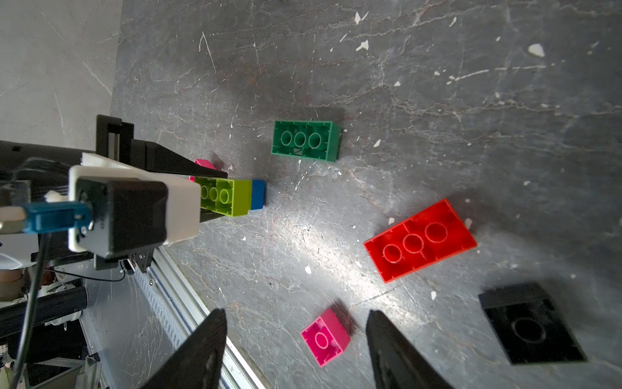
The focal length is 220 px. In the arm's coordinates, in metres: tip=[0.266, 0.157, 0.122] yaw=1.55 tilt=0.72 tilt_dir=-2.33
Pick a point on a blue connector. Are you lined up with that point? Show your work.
Blue connector: pixel (48, 216)
Where the gripper would land if lowered vertically: (374, 256)
Offset right in the image ≈ -0.077 m
Offset up in the image ≈ 0.041 m
Image right, in the arm's axes = (cos(yaw), sin(yaw)) = (cos(1.55), sin(1.55)) = (0.021, 1.000)
Image up, in the arm's axes = (-sin(yaw), cos(yaw)) = (-1.000, 0.021)
Move = offset right × image right + offset up × image up = -0.077 × (0.021, 1.000) + 0.041 × (-1.000, 0.021) = (-0.043, -0.076) m
Target = tip + move = (0.266, 0.157) + (-0.043, -0.076) = (0.223, 0.081) m
Distance to move = √((-0.043)² + (-0.076)²) = 0.087 m
Lined up (within 0.02 m)? 0.087 ≥ 0.02, so no
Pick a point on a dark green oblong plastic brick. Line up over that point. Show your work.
Dark green oblong plastic brick: pixel (303, 139)
Where the gripper would land if lowered vertically: (374, 256)
Offset right in the image ≈ -0.064 m
Offset up in the image ≈ 0.101 m
Image right, in the arm's axes = (cos(yaw), sin(yaw)) = (cos(1.55), sin(1.55)) = (0.021, 1.000)
Image up, in the arm's axes = (-sin(yaw), cos(yaw)) = (-1.000, 0.021)
Move = offset right × image right + offset up × image up = -0.064 × (0.021, 1.000) + 0.101 × (-1.000, 0.021) = (-0.102, -0.062) m
Target = tip + move = (0.266, 0.157) + (-0.102, -0.062) = (0.164, 0.095) m
Distance to move = √((-0.102)² + (-0.062)²) = 0.119 m
Already lined up (within 0.02 m)? 0.119 ≥ 0.02, so no
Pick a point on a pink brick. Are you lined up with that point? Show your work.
Pink brick: pixel (325, 335)
Where the gripper would land if lowered vertically: (374, 256)
Offset right in the image ≈ -0.039 m
Offset up in the image ≈ -0.070 m
Image right, in the arm's axes = (cos(yaw), sin(yaw)) = (cos(1.55), sin(1.55)) = (0.021, 1.000)
Image up, in the arm's axes = (-sin(yaw), cos(yaw)) = (-1.000, 0.021)
Move = offset right × image right + offset up × image up = -0.039 × (0.021, 1.000) + (-0.070) × (-1.000, 0.021) = (0.069, -0.040) m
Target = tip + move = (0.266, 0.157) + (0.069, -0.040) = (0.335, 0.117) m
Distance to move = √(0.069² + (-0.040)²) = 0.080 m
Lined up (within 0.02 m)? 0.080 ≥ 0.02, so no
